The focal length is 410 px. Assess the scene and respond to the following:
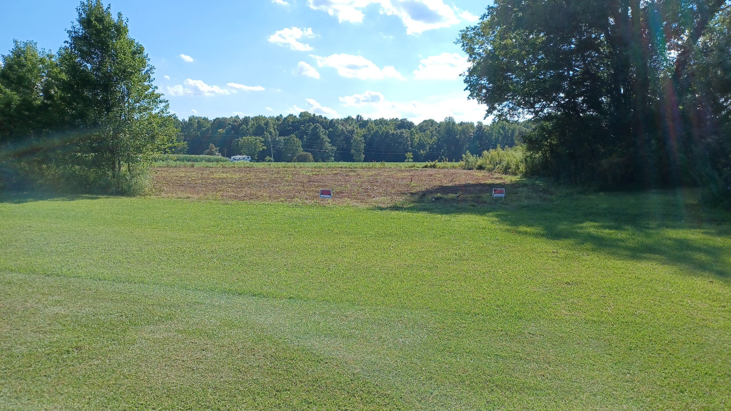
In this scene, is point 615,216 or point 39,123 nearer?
point 615,216

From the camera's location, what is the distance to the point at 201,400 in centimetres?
342

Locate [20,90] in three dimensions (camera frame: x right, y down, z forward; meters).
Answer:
(-16.94, -5.66, 20.22)

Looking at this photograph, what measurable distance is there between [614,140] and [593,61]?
13.7 feet

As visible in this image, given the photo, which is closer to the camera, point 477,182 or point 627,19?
point 627,19

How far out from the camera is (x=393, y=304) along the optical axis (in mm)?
5414

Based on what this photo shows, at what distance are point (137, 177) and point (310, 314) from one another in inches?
683

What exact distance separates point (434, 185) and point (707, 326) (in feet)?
68.3

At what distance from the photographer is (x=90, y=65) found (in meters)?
19.0

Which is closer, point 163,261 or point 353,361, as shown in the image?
point 353,361

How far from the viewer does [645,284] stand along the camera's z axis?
619cm

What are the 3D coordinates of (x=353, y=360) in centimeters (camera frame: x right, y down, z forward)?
(-11, 151, 401)

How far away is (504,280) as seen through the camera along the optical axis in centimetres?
639

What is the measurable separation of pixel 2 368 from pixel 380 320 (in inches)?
146

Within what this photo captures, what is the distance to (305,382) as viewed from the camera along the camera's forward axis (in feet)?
12.0

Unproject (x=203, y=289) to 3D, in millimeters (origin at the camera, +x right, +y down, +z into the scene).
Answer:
(-2337, 1216, 5949)

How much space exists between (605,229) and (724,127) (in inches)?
273

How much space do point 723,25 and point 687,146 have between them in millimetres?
4982

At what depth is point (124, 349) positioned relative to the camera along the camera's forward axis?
13.7 feet

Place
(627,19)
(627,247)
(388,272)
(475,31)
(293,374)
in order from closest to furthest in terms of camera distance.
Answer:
1. (293,374)
2. (388,272)
3. (627,247)
4. (627,19)
5. (475,31)

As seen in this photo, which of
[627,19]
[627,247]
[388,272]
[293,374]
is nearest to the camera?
[293,374]

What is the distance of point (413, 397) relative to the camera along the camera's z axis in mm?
3438

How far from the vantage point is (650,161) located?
1758 centimetres
